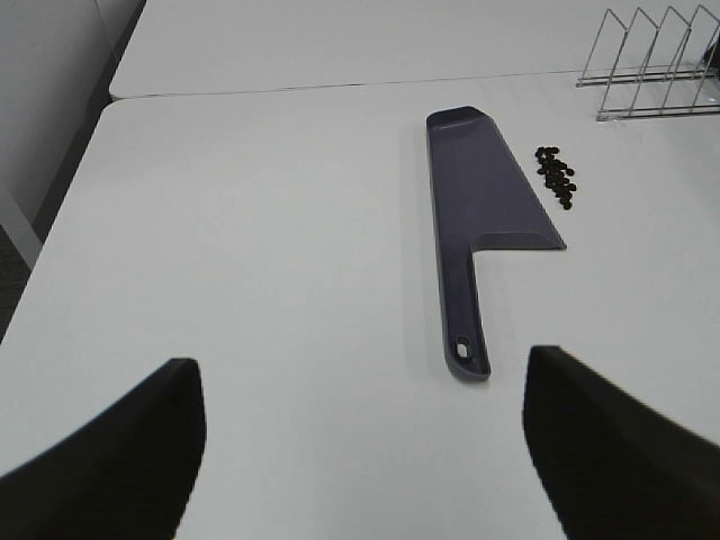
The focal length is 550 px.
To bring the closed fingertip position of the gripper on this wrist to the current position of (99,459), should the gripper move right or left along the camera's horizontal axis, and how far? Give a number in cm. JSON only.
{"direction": "left", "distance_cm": 3.6}

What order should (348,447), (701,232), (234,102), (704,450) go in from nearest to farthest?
(704,450), (348,447), (701,232), (234,102)

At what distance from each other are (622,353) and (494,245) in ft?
0.424

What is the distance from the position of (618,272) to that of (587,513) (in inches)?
15.53

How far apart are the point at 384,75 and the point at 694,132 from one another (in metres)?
0.334

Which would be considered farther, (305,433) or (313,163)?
(313,163)

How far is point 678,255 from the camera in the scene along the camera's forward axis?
0.459 m

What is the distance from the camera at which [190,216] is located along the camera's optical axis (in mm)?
506

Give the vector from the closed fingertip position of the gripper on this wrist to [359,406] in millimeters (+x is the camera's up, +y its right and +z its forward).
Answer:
(-78, 1, 257)

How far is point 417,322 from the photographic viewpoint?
1.386ft

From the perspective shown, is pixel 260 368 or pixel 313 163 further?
pixel 313 163

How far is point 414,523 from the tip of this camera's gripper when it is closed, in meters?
0.247

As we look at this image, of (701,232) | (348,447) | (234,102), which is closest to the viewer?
(348,447)

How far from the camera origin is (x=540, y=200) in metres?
0.505

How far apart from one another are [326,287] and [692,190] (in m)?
0.346

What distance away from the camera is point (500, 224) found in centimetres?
48.3

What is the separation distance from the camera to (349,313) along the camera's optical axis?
0.430 meters

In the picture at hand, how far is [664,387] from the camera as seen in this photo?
1.251 feet

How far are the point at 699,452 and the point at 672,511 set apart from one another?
1.2 centimetres

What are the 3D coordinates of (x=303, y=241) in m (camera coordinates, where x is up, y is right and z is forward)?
(0.004, -0.048, 0.482)

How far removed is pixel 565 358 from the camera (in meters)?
0.110

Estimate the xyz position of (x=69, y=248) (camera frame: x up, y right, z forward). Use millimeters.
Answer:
(-2, -250, 484)

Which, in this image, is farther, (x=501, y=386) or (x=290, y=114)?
(x=290, y=114)

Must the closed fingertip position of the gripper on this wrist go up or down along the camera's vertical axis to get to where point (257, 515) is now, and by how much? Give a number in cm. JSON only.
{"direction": "down", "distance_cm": 12.9}

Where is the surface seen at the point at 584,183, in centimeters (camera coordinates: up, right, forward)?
(5.7, 21.1, 52.0)

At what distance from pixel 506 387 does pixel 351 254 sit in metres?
0.165

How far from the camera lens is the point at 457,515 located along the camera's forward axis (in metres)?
0.330
